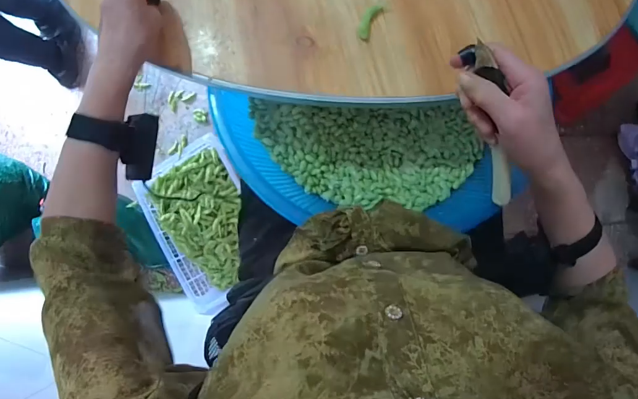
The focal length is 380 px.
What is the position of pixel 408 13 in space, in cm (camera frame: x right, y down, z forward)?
(10.3, -20.0, 37.4)

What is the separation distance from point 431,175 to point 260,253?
0.255 metres

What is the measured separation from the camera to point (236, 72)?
0.382m

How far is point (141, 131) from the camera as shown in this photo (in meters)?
0.354

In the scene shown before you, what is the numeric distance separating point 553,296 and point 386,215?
0.728ft

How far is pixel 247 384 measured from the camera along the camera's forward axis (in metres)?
0.210

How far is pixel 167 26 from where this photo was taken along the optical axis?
1.228 ft

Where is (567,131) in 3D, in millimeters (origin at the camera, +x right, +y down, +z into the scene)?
(913, -219, 1154)

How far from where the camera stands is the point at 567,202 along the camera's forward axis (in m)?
0.292

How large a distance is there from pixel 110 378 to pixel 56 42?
1.473 m

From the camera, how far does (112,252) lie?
1.054 feet

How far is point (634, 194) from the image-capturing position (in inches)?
40.19

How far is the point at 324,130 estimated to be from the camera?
0.497m

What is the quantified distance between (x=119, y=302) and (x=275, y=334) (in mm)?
144

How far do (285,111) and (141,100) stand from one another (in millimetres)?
926

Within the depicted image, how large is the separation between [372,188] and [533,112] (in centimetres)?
25.9

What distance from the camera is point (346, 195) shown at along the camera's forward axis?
1.632 ft

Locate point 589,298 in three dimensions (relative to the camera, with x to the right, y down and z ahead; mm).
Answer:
(283, 108, 311)
